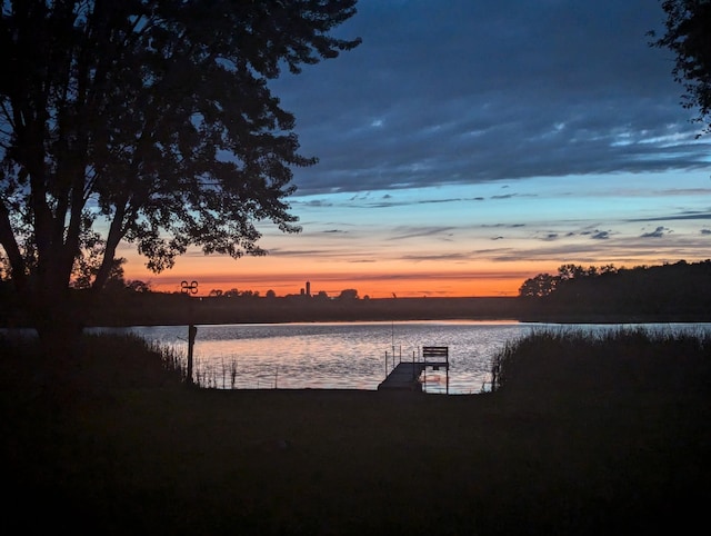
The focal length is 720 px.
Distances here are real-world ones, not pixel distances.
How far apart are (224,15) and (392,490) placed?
10.4m

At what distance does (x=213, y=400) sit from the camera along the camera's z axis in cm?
1524

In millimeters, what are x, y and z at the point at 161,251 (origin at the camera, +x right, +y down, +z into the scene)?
(-4580, -381, 17109)

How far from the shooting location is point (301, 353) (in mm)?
46062

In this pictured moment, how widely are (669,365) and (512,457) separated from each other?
15.8m

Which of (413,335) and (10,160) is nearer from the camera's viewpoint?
(10,160)

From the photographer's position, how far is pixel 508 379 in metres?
22.2

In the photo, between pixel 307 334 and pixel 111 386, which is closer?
pixel 111 386

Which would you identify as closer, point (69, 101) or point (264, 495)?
point (264, 495)

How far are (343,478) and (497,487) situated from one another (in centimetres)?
177

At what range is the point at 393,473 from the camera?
28.7 feet

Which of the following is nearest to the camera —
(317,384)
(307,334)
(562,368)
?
(562,368)

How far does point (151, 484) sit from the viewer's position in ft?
27.4

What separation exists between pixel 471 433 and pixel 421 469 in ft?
8.02

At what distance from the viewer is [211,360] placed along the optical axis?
36.9 metres

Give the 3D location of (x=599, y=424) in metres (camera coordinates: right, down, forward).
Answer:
(4.03, 2.58, 11.98)

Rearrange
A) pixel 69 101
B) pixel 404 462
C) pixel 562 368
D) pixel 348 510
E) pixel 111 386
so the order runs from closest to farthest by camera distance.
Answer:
pixel 348 510
pixel 404 462
pixel 69 101
pixel 111 386
pixel 562 368

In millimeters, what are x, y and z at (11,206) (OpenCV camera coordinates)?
(-7225, -1296, 15219)

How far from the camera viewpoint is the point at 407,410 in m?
13.6

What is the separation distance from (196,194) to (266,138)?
6.43ft

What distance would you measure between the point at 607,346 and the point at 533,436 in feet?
56.7

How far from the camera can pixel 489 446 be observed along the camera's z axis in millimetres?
10070

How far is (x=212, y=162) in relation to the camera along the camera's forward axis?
50.2ft
